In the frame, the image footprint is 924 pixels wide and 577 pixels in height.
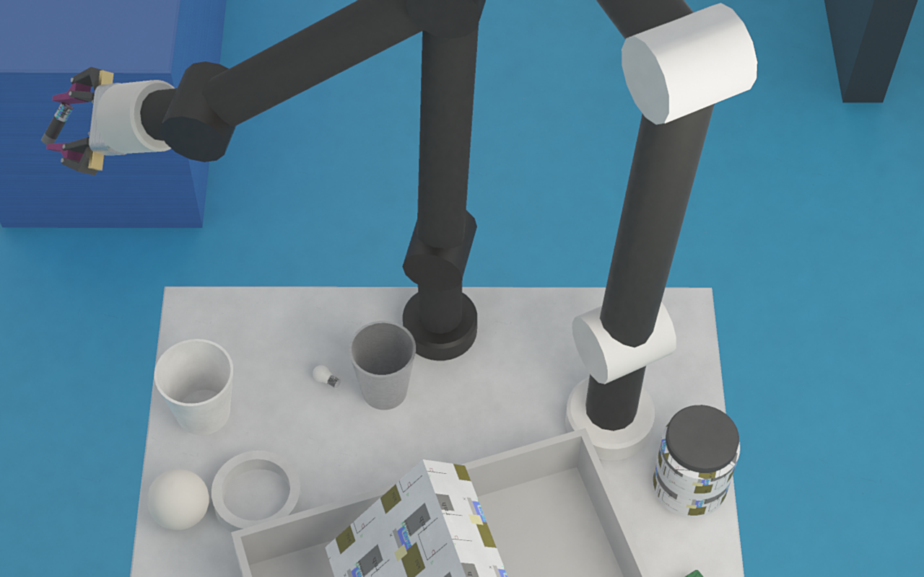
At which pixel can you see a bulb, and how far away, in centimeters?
(325, 376), 189.1 centimeters

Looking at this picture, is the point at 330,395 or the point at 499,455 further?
the point at 330,395

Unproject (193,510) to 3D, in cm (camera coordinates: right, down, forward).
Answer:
(-28.9, 23.9, 175.5)

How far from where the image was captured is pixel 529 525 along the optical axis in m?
1.800

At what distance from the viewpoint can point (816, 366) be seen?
2894mm

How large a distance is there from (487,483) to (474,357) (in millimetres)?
185

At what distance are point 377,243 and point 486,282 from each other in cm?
21.9

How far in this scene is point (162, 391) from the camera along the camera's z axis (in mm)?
1793

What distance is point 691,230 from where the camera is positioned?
3062 millimetres

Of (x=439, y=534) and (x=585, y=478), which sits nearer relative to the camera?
(x=439, y=534)

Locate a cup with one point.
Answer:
(382,358)

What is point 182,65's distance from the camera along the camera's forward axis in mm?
2815

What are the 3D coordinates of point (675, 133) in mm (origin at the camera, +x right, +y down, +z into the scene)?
(180, -131, 1375)

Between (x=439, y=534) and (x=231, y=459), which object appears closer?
(x=439, y=534)

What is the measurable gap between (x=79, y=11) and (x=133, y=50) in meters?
0.135

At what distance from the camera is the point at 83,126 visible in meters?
2.803

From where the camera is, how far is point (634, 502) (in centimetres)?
182.1

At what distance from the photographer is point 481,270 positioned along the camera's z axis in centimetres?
300.4

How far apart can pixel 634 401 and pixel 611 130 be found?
1472mm
